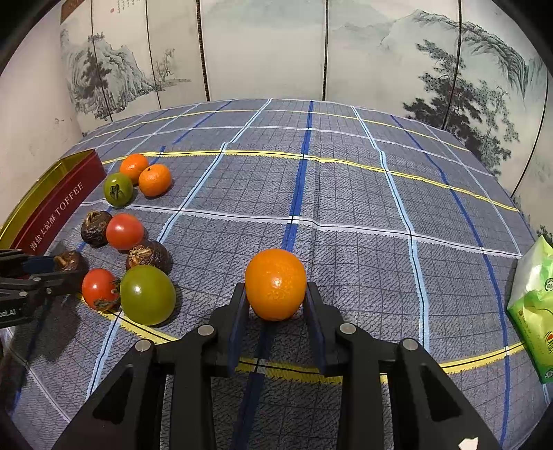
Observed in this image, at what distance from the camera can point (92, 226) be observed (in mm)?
143

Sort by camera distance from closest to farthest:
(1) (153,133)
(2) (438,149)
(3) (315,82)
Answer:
(2) (438,149), (1) (153,133), (3) (315,82)

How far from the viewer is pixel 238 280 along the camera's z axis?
13.6 centimetres

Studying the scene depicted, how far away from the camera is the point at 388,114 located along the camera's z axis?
0.423m

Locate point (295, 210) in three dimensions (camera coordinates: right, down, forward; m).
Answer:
(0.017, -0.020, 0.177)

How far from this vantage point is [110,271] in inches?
5.45

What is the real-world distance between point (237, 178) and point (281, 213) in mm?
70

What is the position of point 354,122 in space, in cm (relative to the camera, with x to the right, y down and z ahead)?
(15.2, -21.4, 34.5)

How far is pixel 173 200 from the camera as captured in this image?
19.5 centimetres

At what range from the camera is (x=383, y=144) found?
11.07 inches

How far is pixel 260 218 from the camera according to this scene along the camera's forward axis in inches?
6.81

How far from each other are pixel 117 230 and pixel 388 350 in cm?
19.0

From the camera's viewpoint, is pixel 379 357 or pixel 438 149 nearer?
pixel 379 357

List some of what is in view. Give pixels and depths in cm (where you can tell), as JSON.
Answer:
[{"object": "small orange", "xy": [275, 283], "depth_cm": 9.8}, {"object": "painted folding screen", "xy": [276, 48]}, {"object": "green tissue pack", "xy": [533, 301]}]

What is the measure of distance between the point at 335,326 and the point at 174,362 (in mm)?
64

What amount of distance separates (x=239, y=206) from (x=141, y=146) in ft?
0.934

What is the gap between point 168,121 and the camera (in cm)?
40.4

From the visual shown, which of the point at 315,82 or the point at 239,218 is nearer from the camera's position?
the point at 239,218
